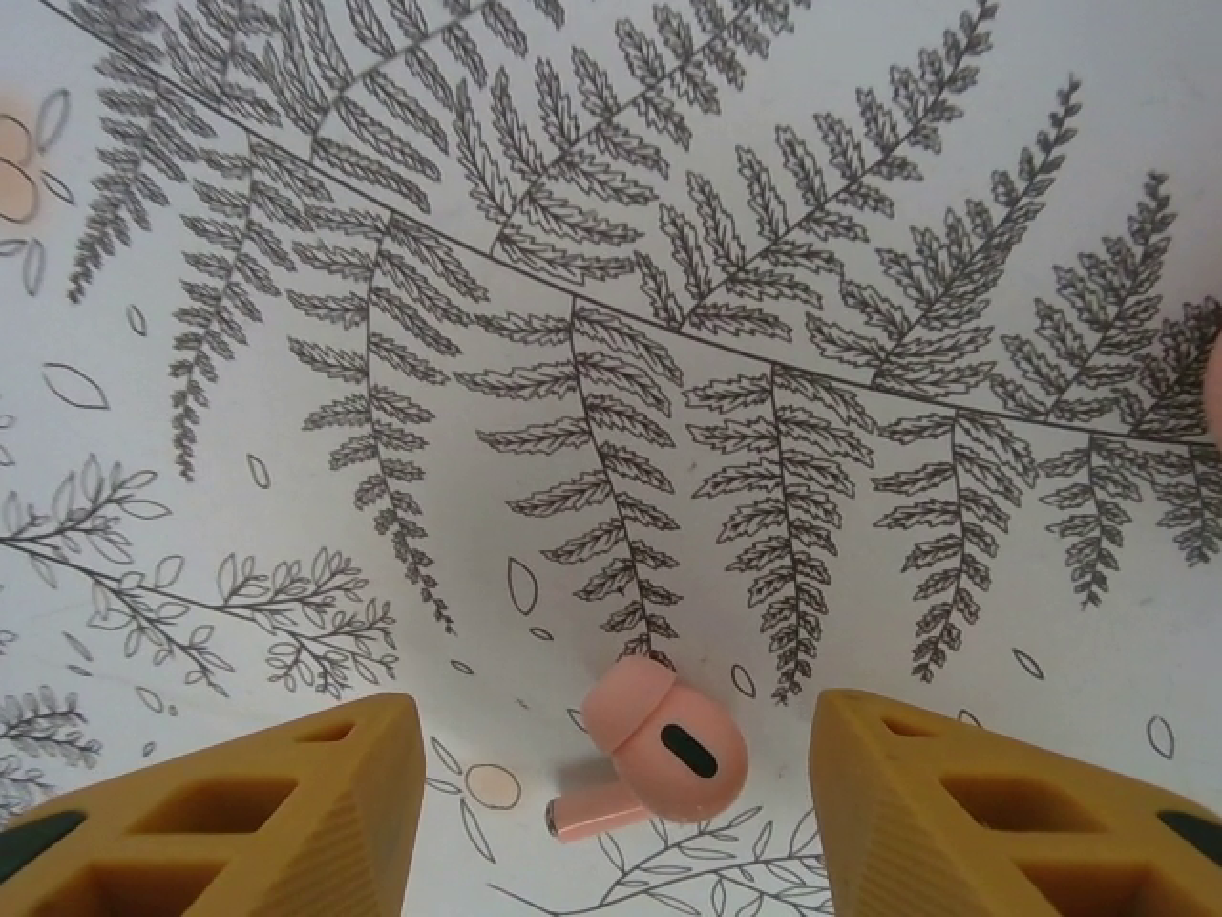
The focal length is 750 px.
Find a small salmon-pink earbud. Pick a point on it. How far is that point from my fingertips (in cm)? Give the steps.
Where the fingertips would meet: at (617, 731), depth ≈ 9.4 cm
Small salmon-pink earbud: at (676, 746), depth ≈ 9.1 cm
Forward = object depth - fingertip depth = 9.1 - 9.4 = -0.3 cm
Right of the fingertips ≈ 0.7 cm
Down from the fingertips ≈ 0.1 cm
Distance = sqrt(forward^2 + right^2 + down^2) = sqrt((-0.3)^2 + 0.7^2 + 0.1^2) = 0.8 cm
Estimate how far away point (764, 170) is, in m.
0.08
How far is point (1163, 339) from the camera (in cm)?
8.0
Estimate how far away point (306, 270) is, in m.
0.10
